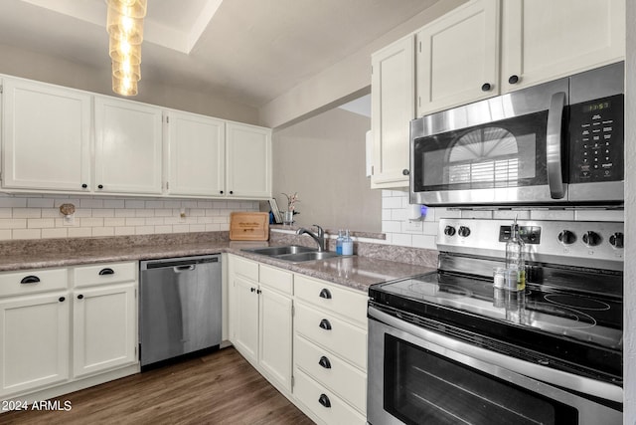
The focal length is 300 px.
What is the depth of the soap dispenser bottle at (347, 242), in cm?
222.5
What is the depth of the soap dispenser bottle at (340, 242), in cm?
226.2
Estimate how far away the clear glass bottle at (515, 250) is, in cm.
129.4
